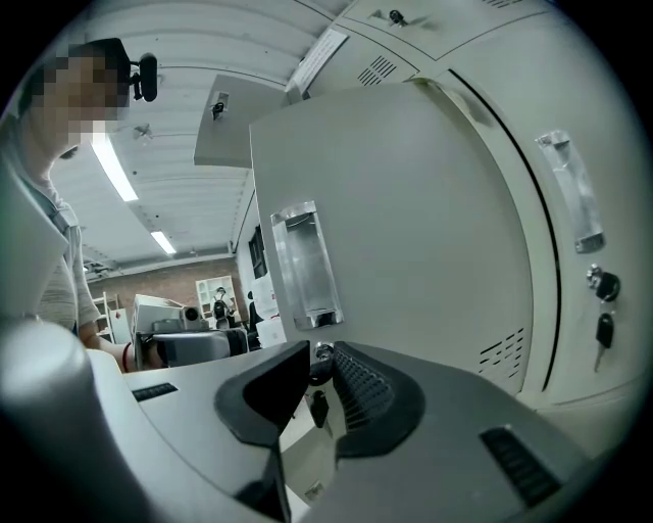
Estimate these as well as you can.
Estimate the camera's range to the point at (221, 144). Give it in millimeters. 215 mm from the camera.
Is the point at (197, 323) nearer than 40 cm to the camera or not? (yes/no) Yes.
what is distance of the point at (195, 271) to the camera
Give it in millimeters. Somewhere near 3779 mm.
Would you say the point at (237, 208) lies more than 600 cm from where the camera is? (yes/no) No.
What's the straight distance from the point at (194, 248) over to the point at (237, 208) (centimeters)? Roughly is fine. Around 224 cm, point to point.
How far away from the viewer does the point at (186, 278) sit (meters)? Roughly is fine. Close to 3.60 m.
